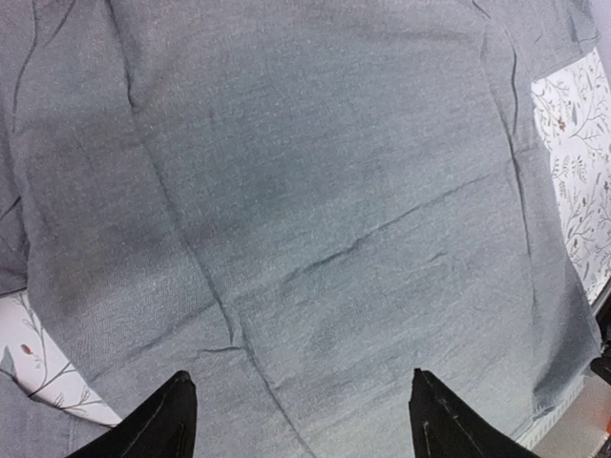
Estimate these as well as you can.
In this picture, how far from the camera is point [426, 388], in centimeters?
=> Close to 8.0 centimeters.
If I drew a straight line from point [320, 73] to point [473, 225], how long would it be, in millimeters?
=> It's about 162 millimeters.
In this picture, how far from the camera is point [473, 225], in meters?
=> The camera is 0.233 meters from point [473, 225].
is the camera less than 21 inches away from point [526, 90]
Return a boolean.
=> true
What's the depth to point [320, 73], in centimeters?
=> Estimated at 19.2 centimeters.
